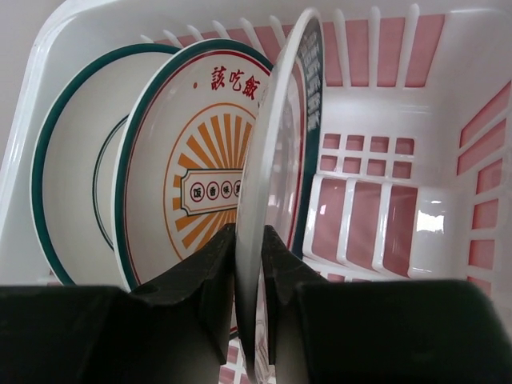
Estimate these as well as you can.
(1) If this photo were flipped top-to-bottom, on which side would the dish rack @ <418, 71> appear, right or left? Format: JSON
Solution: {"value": "right"}
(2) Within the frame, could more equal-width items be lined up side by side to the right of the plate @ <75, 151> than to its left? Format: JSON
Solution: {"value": "yes"}
